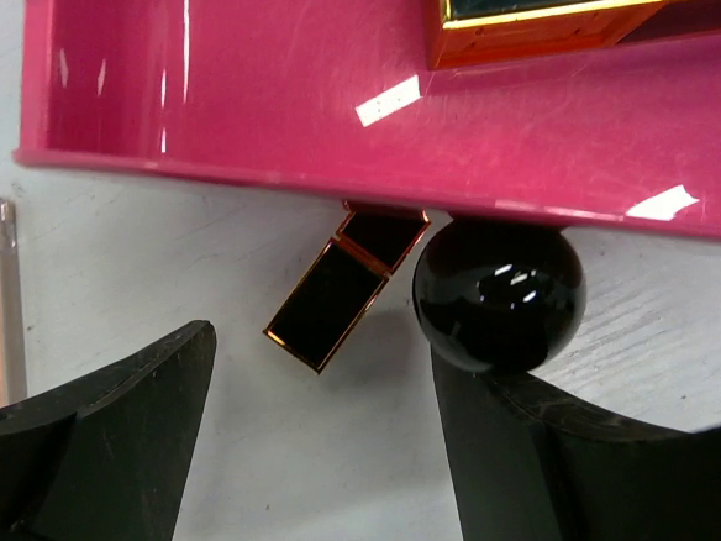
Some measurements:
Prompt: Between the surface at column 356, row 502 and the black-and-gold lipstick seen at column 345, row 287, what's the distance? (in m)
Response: about 0.078 m

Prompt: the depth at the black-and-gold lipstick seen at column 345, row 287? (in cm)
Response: about 15.0 cm

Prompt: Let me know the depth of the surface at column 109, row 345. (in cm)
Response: about 17.1 cm

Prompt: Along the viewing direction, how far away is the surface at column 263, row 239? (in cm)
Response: about 17.2 cm

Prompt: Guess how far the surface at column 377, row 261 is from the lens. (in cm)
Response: about 15.0 cm

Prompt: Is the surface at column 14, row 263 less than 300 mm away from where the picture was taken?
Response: yes

